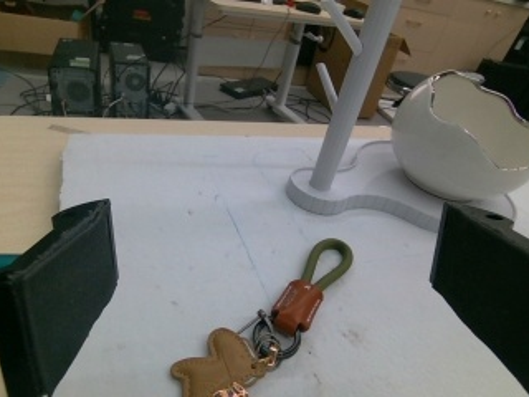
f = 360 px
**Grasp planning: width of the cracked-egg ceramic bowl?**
12.5 cm

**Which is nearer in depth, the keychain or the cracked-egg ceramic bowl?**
the keychain

